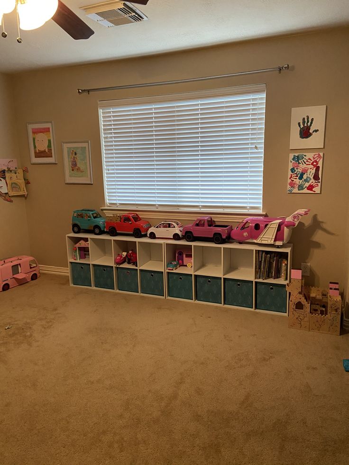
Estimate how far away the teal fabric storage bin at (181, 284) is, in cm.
341.6
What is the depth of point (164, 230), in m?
3.459
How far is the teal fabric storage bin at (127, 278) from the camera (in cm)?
363.3
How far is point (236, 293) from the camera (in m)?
3.199
